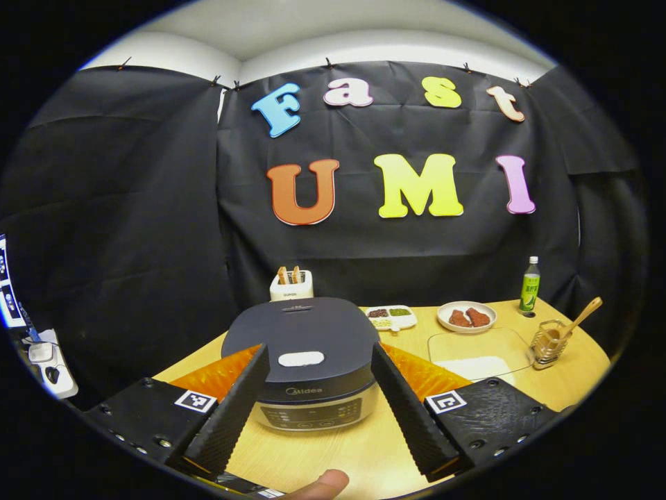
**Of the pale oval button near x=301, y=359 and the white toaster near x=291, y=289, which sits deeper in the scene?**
The white toaster.

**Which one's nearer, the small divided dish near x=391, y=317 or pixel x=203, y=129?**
The small divided dish near x=391, y=317.

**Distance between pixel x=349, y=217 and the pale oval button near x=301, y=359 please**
73.7cm.

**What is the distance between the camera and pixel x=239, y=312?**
100.9cm.

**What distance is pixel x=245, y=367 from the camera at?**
10.7cm.

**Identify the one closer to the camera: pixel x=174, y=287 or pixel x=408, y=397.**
Pixel x=408, y=397.

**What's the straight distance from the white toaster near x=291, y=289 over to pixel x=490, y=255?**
79.4cm.

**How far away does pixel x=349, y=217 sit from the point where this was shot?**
88.1cm.

